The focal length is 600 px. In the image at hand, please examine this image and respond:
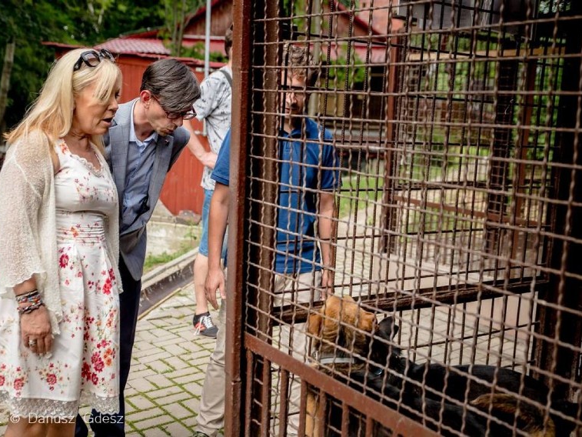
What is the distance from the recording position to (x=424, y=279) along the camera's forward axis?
705cm

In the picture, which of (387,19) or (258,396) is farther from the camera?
(258,396)

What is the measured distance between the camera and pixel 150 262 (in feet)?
28.2

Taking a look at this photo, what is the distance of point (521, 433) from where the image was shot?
1.68m

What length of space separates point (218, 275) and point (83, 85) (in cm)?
126

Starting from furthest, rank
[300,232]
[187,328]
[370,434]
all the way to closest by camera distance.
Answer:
[187,328]
[300,232]
[370,434]

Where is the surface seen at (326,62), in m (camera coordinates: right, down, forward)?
(0.16, -0.69, 2.65)

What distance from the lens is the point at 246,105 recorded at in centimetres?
277

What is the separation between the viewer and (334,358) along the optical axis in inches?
101

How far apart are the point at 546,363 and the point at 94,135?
297cm

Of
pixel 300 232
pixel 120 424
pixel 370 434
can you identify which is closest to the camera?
pixel 370 434

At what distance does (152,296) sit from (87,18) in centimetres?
2780

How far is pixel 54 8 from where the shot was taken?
27.7 metres

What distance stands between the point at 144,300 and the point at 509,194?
5.99 meters

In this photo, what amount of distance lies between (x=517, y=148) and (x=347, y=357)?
4.33 feet

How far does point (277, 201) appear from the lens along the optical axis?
278 centimetres

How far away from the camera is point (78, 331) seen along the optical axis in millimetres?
2884

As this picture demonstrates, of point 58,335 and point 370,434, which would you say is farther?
point 58,335

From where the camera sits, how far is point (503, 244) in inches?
273

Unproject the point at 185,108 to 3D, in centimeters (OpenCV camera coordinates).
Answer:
(-59, -62, 335)

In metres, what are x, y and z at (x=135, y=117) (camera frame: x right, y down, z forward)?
(-0.90, -0.59, 3.48)

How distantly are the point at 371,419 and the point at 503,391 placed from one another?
0.58m

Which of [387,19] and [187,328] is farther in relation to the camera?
[187,328]
